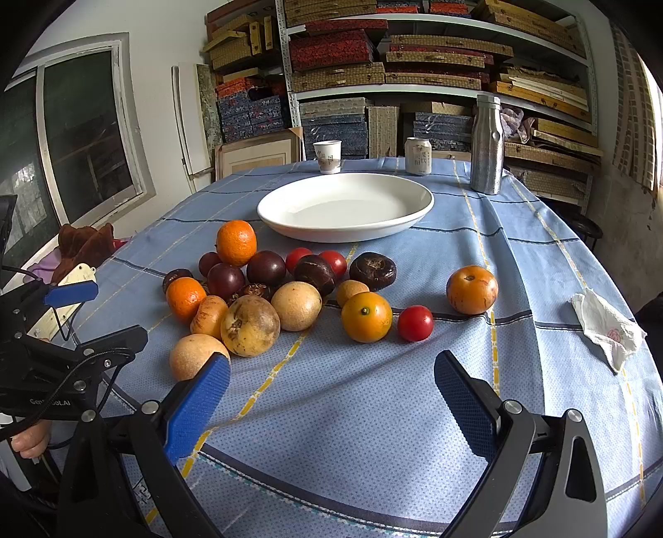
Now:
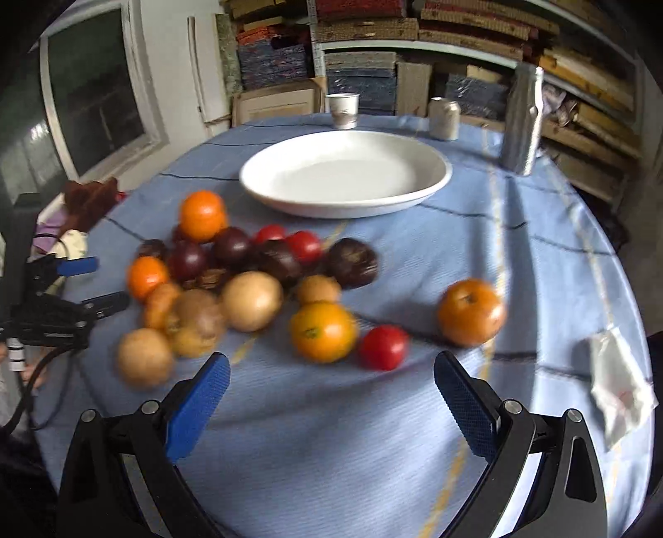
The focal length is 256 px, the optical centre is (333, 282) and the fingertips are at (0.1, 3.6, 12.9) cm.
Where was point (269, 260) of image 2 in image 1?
[308, 272]
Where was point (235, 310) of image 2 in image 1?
[287, 312]
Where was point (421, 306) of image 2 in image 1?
[434, 296]
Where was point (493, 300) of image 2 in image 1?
[488, 275]
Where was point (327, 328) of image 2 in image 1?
[376, 307]
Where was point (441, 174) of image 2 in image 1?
[427, 200]
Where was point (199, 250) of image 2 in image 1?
[236, 271]
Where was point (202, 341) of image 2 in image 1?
[265, 335]
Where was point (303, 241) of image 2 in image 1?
[331, 257]
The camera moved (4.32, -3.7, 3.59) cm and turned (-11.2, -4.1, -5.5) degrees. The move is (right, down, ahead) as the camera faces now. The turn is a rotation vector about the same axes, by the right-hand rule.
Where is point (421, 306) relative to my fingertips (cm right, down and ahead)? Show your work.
In image 1: (434, 296)
Lens distortion: small
Without the rotation = (434, 296) rotated by (11.2, 4.1, 5.5) degrees = (457, 256)
Disparity in y = 256 - 306 = -50 px
Pixels from centre = 256 - 282 = -26 px
Depth = (focal length × move down - pixels from centre × move ahead) / disparity = (256 × (-3.7) - (-26) × 3.59) / (-50) = (-947.2 - (-93.34)) / (-50) = -853.86 / (-50) = 17.1 cm
Right of the camera ≈ 6.2 cm
Down from the camera ≈ 1.7 cm
Offset = (right, down, depth) - fingertips = (6.2, 1.7, 17.1) - (0.1, 3.6, 12.9) = (6.1, -1.9, 4.2) cm
Between the fingers? no
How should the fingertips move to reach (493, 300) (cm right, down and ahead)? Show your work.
In image 1: (488, 275)
Lens distortion: large, but it has little effect on this depth
Without the rotation = (488, 275) rotated by (11.2, 4.1, 5.5) degrees = (520, 240)
Disparity in y = 240 - 300 = -60 px
Pixels from centre = 240 - 282 = -42 px
Depth = (focal length × move down - pixels from centre × move ahead) / disparity = (256 × (-3.7) - (-42) × 3.59) / (-60) = (-947.2 - (-150.78)) / (-60) = -796.42 / (-60) = 13.3 cm
Right of the camera ≈ 9.7 cm
Down from the camera ≈ 1.1 cm
Offset = (right, down, depth) - fingertips = (9.7, 1.1, 13.3) - (0.1, 3.6, 12.9) = (9.6, -2.5, 0.4) cm
Between the fingers? no
